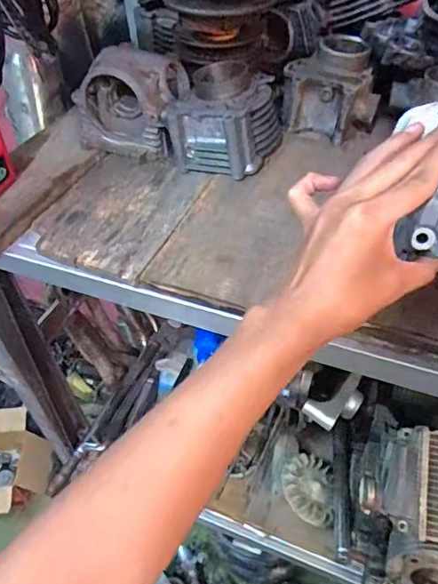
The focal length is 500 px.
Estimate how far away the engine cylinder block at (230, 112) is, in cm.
60.1
